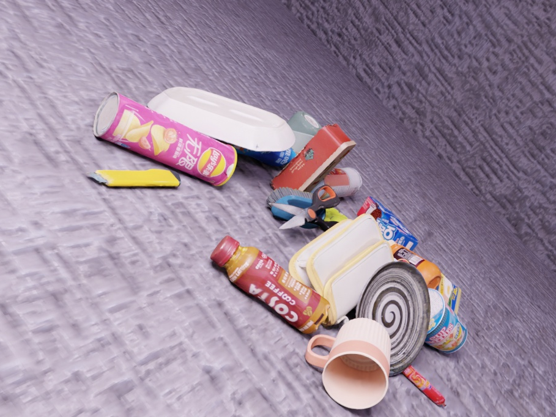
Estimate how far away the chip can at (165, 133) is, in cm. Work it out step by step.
Opposite edges: (96, 111), (235, 169)
Real size parallel to the image plane ≈ 23.0 cm
Size in the image = √((235 − 96)² + (169 − 111)²) = 151 px
Focal length ≈ 560 px
Distance = focal length × real size / size in the image = 560 × 23.0 / 151 = 85.3 cm
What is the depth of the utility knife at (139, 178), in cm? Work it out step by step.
Opposite edges: (90, 177), (179, 178)
Real size parallel to the image plane ≈ 12.3 cm
Size in the image = √((179 − 90)² + (178 − 177)²) = 89 px
Distance = focal length × real size / size in the image = 560 × 12.3 / 89 = 77.4 cm
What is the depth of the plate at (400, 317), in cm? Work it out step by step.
Opposite edges: (393, 261), (393, 375)
Real size parallel to the image plane ≈ 17.8 cm
Size in the image = 375 − 261 = 114 px
Distance = focal length × real size / size in the image = 560 × 17.8 / 114 = 87.4 cm
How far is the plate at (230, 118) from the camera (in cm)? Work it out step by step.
Opposite edges: (154, 97), (294, 143)
Real size parallel to the image plane ≈ 26.0 cm
Size in the image = √((294 − 154)² + (143 − 97)²) = 147 px
Distance = focal length × real size / size in the image = 560 × 26.0 / 147 = 99.0 cm
